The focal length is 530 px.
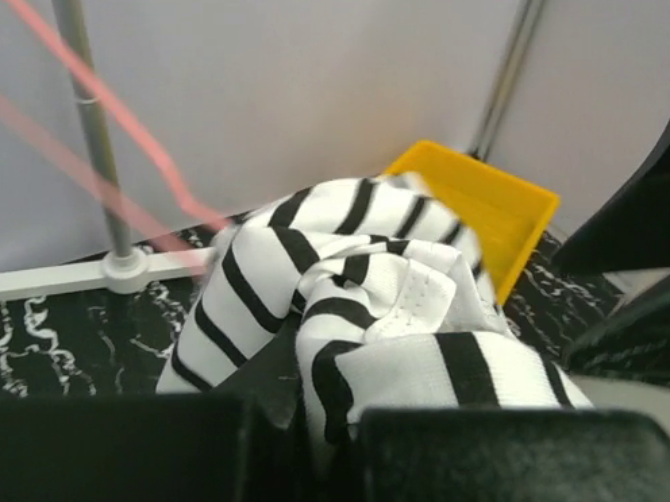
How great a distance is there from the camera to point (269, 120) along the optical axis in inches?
28.48

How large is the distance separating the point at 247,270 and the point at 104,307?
22.06 inches

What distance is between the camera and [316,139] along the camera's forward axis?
795mm

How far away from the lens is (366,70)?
0.76 metres

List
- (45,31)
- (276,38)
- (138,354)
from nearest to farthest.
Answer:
(45,31) → (138,354) → (276,38)

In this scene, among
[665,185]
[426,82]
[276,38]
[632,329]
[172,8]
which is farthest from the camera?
[426,82]

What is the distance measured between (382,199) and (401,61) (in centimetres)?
70.1

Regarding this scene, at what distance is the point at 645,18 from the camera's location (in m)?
0.73

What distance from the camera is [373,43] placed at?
73.9 cm

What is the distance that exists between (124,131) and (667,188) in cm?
55.5

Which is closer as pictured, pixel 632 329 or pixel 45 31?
pixel 632 329

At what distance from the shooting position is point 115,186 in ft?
1.89

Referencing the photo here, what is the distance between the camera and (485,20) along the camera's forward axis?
0.84 metres

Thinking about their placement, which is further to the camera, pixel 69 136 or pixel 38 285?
pixel 38 285

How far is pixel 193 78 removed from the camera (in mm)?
622

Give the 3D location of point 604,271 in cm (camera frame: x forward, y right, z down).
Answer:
(29.1, 14.9, 1.2)

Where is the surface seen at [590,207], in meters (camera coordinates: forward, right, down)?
(0.896, 0.438, -0.075)

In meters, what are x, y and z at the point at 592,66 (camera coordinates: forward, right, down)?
(0.814, 0.402, -0.289)

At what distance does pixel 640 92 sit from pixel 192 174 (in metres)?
0.66

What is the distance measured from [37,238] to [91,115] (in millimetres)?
217

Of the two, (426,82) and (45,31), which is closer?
(45,31)

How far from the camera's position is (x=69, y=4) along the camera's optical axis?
43.9 centimetres

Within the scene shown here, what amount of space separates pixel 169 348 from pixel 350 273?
528 millimetres
